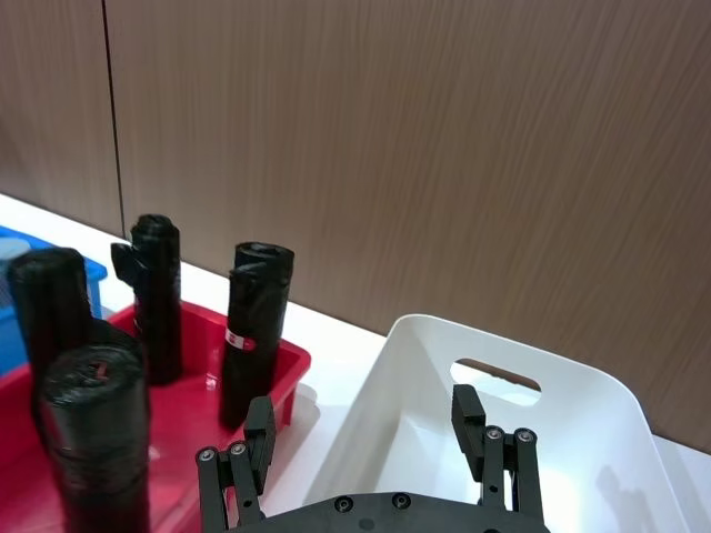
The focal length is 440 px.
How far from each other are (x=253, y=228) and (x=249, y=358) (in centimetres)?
25.3

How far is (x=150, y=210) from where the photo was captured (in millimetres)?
619

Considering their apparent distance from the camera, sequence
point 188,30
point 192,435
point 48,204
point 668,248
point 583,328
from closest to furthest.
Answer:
1. point 192,435
2. point 668,248
3. point 583,328
4. point 188,30
5. point 48,204

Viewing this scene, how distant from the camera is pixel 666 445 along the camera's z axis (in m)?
0.463

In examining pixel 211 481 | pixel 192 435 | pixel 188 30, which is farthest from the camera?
pixel 188 30

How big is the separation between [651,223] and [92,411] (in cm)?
44.9

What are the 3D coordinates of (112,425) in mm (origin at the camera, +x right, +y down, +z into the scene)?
(-108, 72, 195)

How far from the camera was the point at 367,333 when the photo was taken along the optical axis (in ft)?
1.821

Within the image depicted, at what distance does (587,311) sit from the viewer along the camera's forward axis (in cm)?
44.8

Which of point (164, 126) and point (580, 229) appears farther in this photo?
point (164, 126)

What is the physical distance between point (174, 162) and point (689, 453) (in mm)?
686

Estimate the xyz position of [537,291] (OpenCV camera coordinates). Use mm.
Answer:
(194, 26, 460)

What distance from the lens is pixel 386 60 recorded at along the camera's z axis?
0.428 m

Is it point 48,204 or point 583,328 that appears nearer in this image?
point 583,328

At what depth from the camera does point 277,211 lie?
1.779ft

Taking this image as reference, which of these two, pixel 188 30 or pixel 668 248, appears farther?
pixel 188 30

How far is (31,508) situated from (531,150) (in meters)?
0.488

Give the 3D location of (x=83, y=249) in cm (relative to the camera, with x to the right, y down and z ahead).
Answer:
(-38.3, -2.5, 61.7)

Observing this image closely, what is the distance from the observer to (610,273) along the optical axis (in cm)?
42.6

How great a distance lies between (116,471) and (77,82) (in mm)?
566

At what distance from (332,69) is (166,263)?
0.847 ft

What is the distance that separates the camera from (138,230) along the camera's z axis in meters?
0.354

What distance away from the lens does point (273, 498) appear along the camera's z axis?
0.338 meters
